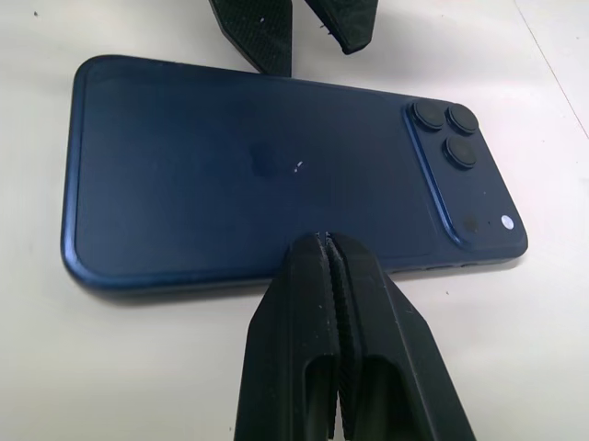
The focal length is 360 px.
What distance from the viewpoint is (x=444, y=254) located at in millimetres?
119

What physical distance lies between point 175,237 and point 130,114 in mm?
39

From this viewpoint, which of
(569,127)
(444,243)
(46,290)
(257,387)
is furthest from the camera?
(569,127)

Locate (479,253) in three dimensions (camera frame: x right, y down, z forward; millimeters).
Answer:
(69, 12, 130)

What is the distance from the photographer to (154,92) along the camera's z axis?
105 mm

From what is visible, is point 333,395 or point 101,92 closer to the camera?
point 333,395

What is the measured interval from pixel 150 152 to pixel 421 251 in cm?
8.7

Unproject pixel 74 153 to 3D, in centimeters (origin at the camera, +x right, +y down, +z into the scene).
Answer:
(-5.4, -1.6, 8.9)

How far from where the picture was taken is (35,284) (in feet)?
0.280

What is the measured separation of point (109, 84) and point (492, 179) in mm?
142

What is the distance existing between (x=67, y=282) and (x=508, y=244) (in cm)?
14.4

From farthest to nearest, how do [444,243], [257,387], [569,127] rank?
[569,127]
[444,243]
[257,387]

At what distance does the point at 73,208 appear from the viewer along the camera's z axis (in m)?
0.084

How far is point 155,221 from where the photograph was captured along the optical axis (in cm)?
8.9

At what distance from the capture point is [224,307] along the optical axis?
94 millimetres

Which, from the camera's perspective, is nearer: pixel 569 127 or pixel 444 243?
pixel 444 243

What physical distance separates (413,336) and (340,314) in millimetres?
13

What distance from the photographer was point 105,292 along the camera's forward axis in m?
0.083

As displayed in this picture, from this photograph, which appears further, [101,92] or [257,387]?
[101,92]

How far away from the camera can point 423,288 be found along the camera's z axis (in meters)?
0.125

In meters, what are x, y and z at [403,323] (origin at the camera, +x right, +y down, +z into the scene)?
(0.020, 0.018, 0.063)

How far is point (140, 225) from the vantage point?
0.289 feet

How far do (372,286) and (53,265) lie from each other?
75 millimetres
